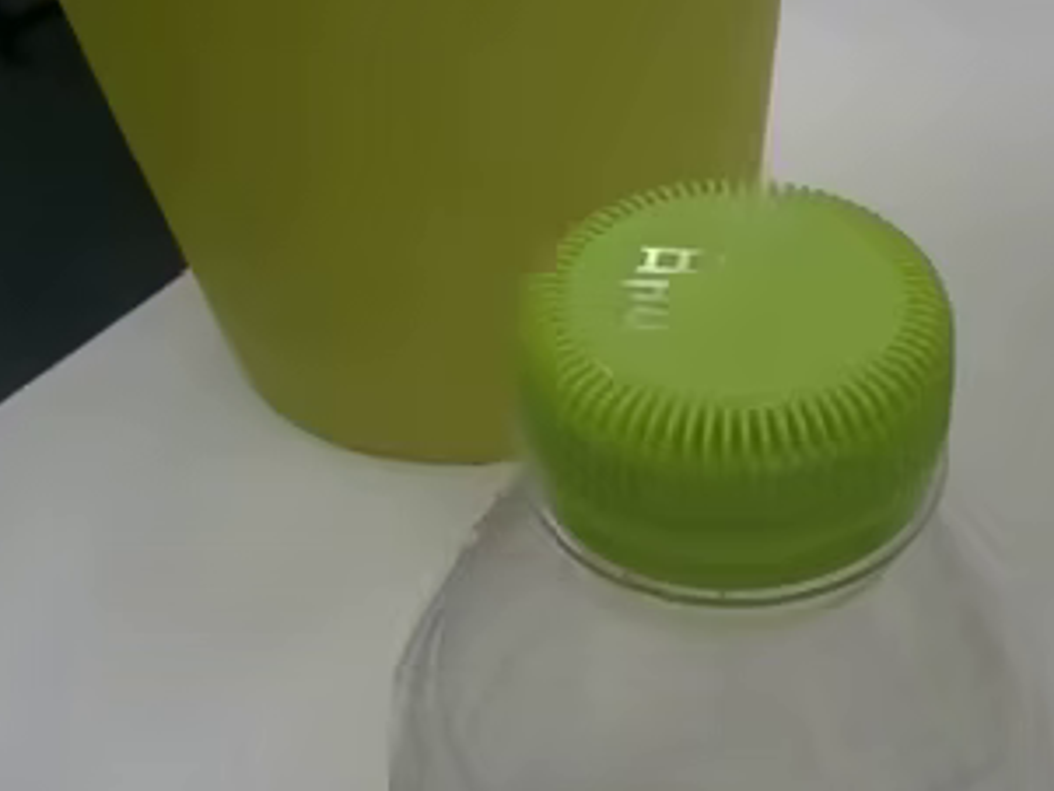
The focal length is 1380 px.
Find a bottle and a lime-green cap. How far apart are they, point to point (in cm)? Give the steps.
Bottle: at (723, 771), depth ≈ 10.8 cm
Lime-green cap: at (681, 383), depth ≈ 9.0 cm
Difference across the image ≈ 2.9 cm
Depth difference = 10.8 - 9.0 = 1.8 cm
Distance = √(difference across the image² + depth difference²) = √(2.9² + 1.8²) = 3.4 cm
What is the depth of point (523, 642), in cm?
11.2
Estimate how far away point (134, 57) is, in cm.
29.0
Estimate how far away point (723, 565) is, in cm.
9.4
